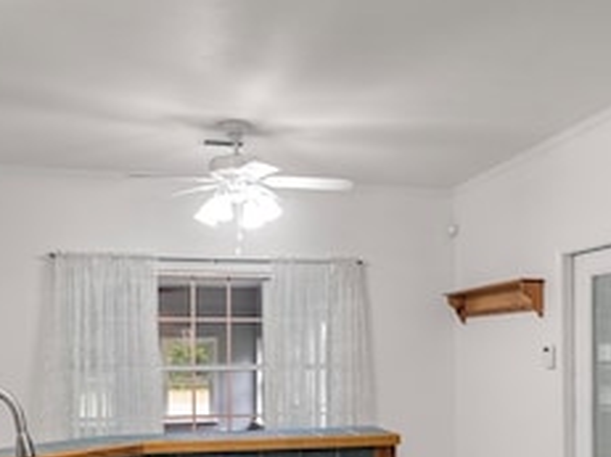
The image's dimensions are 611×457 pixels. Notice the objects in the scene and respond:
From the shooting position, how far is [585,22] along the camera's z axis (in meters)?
3.24

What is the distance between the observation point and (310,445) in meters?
2.96

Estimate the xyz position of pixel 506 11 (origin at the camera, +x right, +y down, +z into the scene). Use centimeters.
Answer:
(77, -80, 315)

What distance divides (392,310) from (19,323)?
2.70 metres

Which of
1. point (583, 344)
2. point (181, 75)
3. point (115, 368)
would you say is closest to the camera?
point (181, 75)

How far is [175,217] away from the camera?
19.2 ft

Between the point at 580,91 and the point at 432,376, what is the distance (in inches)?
110

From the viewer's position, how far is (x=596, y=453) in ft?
14.5

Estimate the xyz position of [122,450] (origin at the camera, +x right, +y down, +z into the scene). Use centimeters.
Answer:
(-63, 78, 274)

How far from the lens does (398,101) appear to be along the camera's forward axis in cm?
423

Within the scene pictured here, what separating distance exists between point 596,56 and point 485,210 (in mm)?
2286

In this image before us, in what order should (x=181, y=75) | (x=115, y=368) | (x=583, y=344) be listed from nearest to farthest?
(x=181, y=75) < (x=583, y=344) < (x=115, y=368)

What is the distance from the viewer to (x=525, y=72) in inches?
150

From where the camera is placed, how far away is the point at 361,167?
5.66 metres

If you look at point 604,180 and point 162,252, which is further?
point 162,252

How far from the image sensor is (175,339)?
231 inches

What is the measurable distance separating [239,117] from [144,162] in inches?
47.3

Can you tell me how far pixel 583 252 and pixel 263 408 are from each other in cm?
254

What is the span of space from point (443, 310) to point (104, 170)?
2729mm

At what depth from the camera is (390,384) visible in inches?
237

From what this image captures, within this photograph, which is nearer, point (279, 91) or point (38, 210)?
point (279, 91)

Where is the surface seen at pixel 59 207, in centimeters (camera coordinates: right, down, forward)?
(-169, -12, 571)

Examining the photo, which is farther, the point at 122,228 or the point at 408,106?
the point at 122,228
